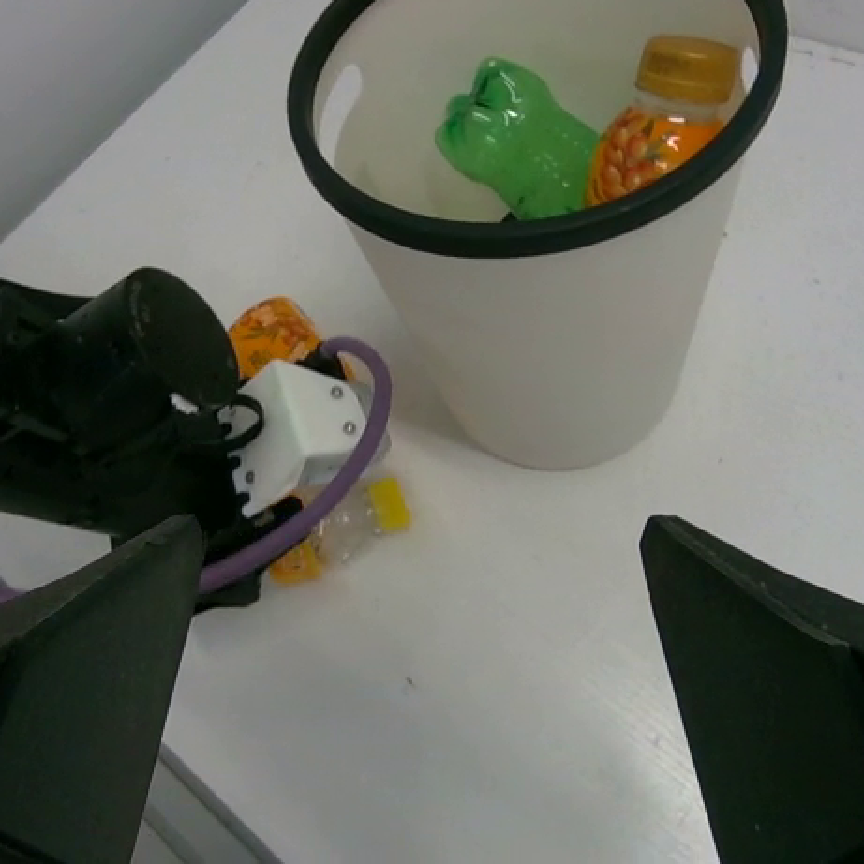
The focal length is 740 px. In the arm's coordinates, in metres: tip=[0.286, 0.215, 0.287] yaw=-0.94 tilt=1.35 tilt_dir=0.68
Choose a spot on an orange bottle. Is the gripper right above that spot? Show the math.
Orange bottle: at (688, 72)
Where the gripper would land: (543, 717)
Gap right in the picture ~ 0.096 m
Gap up in the picture ~ 0.215 m
Picture right, in the arm's axes = (cos(yaw), sin(yaw)) = (cos(-0.94), sin(-0.94)) = (0.590, -0.808)
Picture up, in the arm's axes = (-sin(yaw), cos(yaw)) = (0.808, 0.590)
Move = gap right * picture right + gap up * picture up = 0.096 * (0.590, -0.808) + 0.215 * (0.808, 0.590) = (0.230, 0.049) m
Target = tip + move = (0.286, 0.215) + (0.230, 0.049) = (0.516, 0.264) m
Length of the move = sqrt(0.230**2 + 0.049**2) = 0.235 m
Lined up (within 0.02 m)? 0.235 >= 0.02, so no
